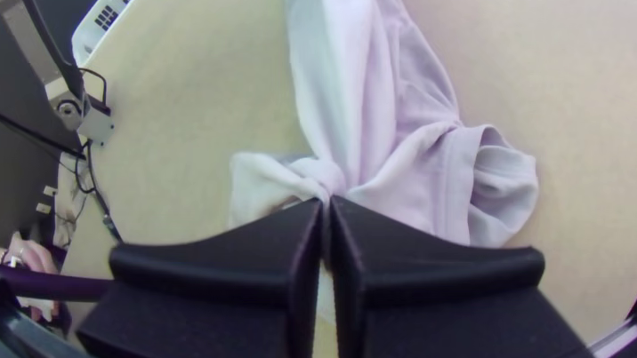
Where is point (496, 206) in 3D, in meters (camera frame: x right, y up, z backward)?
(0.139, -0.027, -0.212)

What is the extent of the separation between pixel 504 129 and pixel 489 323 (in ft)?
0.90

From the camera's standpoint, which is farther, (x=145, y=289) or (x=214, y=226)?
(x=214, y=226)

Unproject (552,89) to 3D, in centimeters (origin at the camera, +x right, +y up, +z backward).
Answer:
(24.4, 8.2, -23.9)

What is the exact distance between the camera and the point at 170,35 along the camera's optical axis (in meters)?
0.47

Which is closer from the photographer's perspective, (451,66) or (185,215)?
(451,66)

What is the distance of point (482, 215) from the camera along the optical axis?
21.0 centimetres

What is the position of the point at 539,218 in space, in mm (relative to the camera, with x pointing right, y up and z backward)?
(200, -47, -226)

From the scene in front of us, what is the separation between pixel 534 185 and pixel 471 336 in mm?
218

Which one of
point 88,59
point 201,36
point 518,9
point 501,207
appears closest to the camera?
point 501,207

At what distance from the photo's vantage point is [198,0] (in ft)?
1.52

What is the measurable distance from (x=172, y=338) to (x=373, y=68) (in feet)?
0.71

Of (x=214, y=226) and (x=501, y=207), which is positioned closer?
(x=501, y=207)

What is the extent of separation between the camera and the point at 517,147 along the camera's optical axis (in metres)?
0.25

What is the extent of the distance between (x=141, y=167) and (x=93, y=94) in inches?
12.18

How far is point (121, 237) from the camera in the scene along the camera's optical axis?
39.4 centimetres

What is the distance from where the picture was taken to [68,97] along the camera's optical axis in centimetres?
37.6

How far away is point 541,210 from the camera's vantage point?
22.6 centimetres

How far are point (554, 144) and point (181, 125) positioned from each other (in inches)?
17.91

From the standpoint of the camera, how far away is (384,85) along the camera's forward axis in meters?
0.21

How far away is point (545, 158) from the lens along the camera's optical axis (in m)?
0.23

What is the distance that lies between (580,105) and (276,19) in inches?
15.84

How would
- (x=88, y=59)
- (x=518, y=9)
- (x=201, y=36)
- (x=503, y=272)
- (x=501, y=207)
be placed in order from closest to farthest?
(x=503, y=272)
(x=501, y=207)
(x=518, y=9)
(x=201, y=36)
(x=88, y=59)
